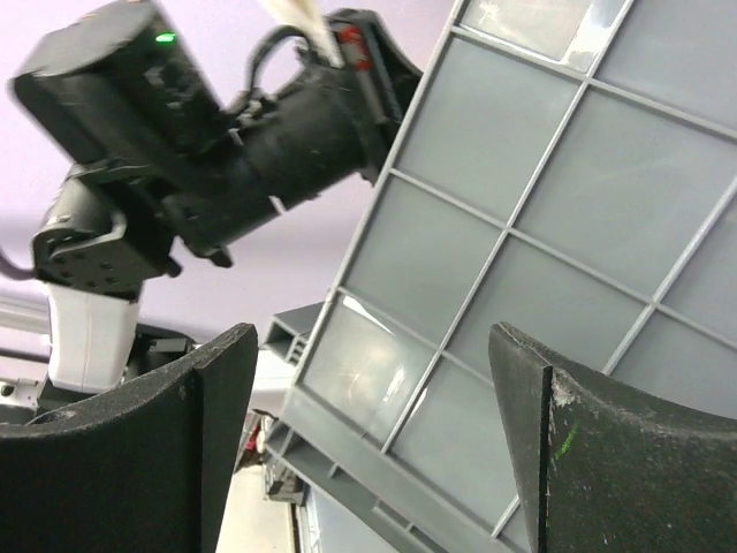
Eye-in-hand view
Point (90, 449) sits 6.3 centimeters from the camera.
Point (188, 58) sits 20.3 centimeters from the camera.
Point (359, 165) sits 25.9 centimeters from the camera.
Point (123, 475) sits 7.1 centimeters from the camera.
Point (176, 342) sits 46.2 centimeters from the camera.
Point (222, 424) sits 11.5 centimeters from the camera.
